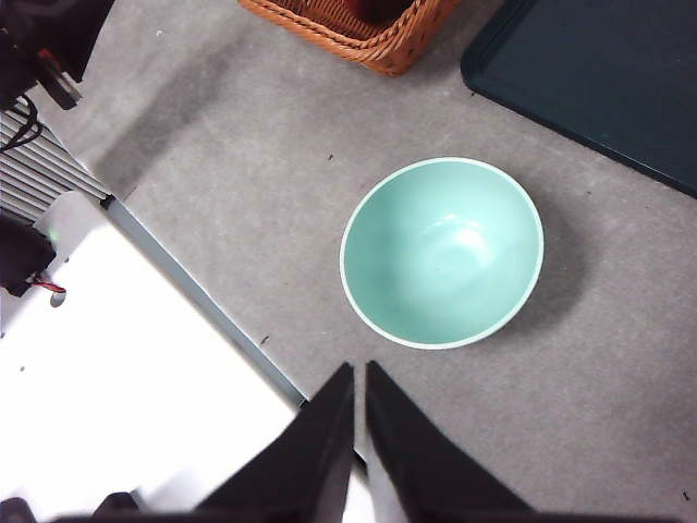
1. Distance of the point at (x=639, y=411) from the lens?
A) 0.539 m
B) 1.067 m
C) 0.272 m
C) 0.272 m
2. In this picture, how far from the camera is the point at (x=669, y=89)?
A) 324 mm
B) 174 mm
A) 324 mm
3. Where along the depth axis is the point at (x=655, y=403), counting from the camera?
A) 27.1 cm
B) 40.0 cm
A) 27.1 cm
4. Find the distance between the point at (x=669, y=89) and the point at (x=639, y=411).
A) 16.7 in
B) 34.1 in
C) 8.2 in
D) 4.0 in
C) 8.2 in
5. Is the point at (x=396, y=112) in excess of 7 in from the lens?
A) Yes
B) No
A) Yes
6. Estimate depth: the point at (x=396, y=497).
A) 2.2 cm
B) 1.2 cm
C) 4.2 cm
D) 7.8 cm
D) 7.8 cm
